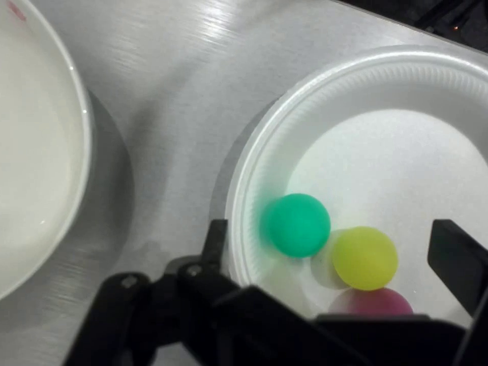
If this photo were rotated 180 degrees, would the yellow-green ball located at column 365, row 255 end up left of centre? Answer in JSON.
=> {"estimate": "yes"}
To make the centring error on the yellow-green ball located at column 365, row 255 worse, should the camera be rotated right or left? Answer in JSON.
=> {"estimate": "left"}
